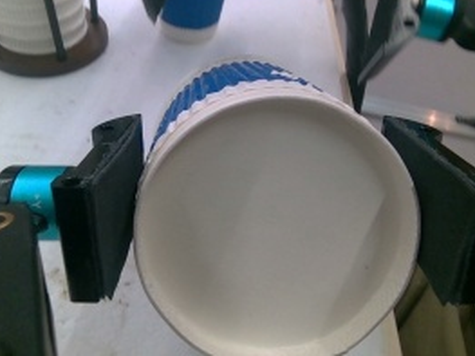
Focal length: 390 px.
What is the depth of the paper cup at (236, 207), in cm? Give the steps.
Actual size ≈ 5.3 cm
Opposite edges: (137, 205), (417, 212)
Size in the image = sqrt((417 - 137)^2 + (212 - 205)^2) = 280 px
Depth = focal length * actual size / size in the image = 390 * 5.3 / 280 = 7.4 cm
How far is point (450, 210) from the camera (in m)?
0.067
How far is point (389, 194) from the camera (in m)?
0.074
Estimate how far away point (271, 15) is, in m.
0.442
